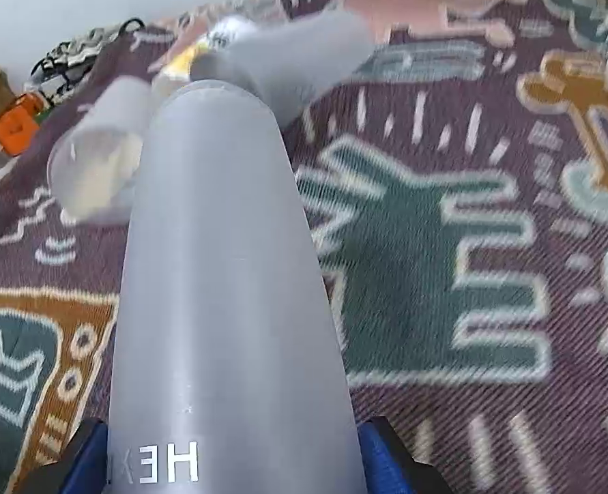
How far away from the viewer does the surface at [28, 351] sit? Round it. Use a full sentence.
The surface at [28, 351] sits 25 centimeters from the camera.
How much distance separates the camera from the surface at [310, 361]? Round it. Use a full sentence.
The depth at the surface at [310, 361] is 10 centimeters.
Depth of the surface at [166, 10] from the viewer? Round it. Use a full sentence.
The depth at the surface at [166, 10] is 163 centimeters.
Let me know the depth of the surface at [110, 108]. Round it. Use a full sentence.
The surface at [110, 108] sits 28 centimeters from the camera.
